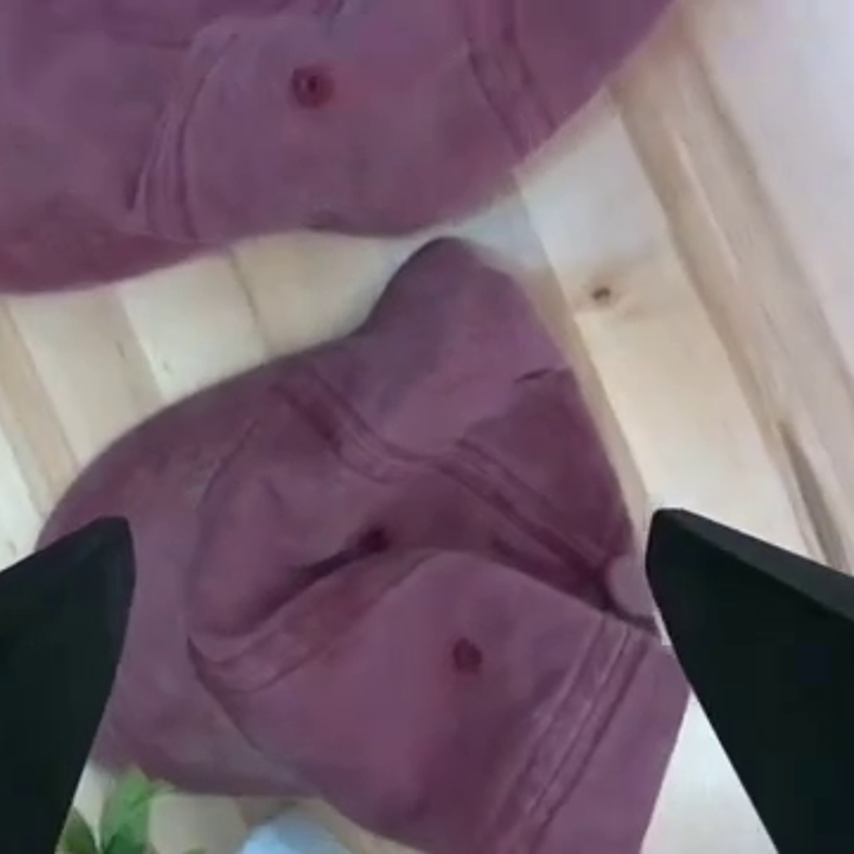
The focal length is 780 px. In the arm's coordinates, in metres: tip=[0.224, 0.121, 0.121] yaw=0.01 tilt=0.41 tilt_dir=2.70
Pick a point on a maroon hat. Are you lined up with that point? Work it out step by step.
Maroon hat: pixel (46, 143)
Going straight down, the gripper lands at: (523, 418)
Offset right in the image ≈ -0.119 m
Offset up in the image ≈ 0.072 m
Image right, in the arm's axes = (cos(yaw), sin(yaw)) = (cos(0.01), sin(0.01)) = (1.000, 0.010)
Image up, in the arm's axes = (-sin(yaw), cos(yaw)) = (-0.010, 1.000)
Move = offset right × image right + offset up × image up = -0.119 × (1.000, 0.010) + 0.072 × (-0.010, 1.000) = (-0.120, 0.071) m
Goal = tip + move = (0.224, 0.121) + (-0.120, 0.071) = (0.104, 0.192) m
Distance to move = √((-0.120)² + 0.071²) = 0.139 m
Lined up (within 0.02 m)? 0.139 ≥ 0.02, so no
